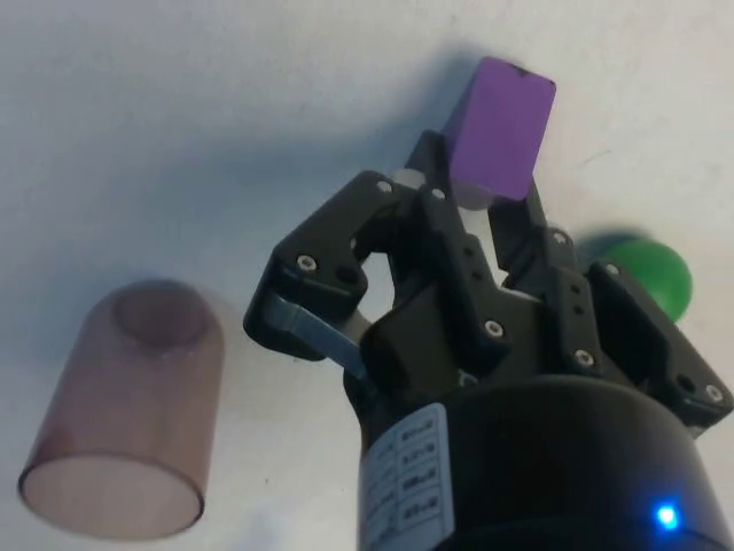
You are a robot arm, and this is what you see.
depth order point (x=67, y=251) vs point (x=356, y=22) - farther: Point (x=67, y=251)
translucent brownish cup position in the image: (x=132, y=413)
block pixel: (x=500, y=134)
